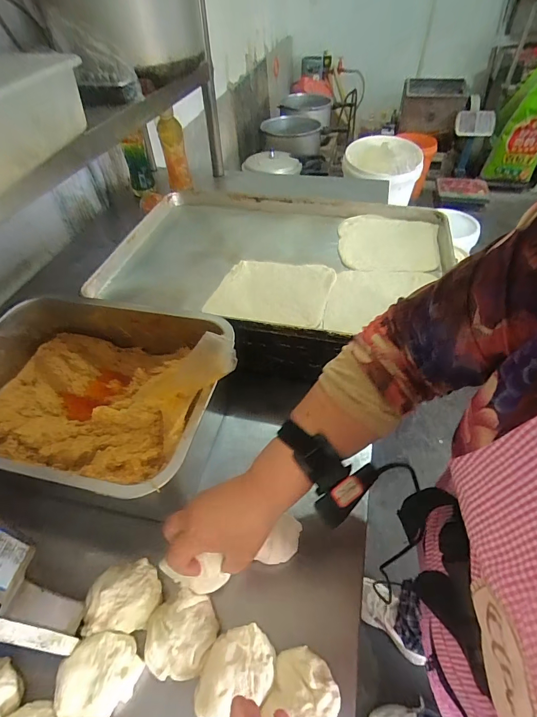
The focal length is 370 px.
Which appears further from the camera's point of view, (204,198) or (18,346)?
(204,198)

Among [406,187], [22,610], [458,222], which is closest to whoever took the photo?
[22,610]

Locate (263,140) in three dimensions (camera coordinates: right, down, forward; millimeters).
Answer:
(-26, -1164, 1990)

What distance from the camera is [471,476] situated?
24.4cm

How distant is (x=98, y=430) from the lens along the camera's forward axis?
0.446 m

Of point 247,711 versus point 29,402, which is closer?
point 247,711

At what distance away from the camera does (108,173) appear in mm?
1086

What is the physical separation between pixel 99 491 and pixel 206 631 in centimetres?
18.0

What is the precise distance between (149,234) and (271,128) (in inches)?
66.65

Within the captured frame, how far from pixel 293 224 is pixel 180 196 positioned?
265 millimetres

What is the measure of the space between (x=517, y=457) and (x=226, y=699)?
339 millimetres

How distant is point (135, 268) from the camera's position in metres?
0.684

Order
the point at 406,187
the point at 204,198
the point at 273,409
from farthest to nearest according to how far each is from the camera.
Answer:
the point at 406,187 → the point at 204,198 → the point at 273,409

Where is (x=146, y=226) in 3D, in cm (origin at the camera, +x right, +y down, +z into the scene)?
(-25.0, -27.1, 76.3)

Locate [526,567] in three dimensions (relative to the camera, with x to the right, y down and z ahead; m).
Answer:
(0.140, 0.113, 0.201)

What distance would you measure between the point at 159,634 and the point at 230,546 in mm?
123

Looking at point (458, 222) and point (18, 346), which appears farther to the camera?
point (458, 222)

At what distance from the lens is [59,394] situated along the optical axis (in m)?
0.549

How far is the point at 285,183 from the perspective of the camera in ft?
3.965

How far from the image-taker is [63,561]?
1.536 feet

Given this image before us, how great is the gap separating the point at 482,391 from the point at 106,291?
1.927ft

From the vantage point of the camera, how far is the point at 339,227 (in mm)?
764

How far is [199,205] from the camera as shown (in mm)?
835
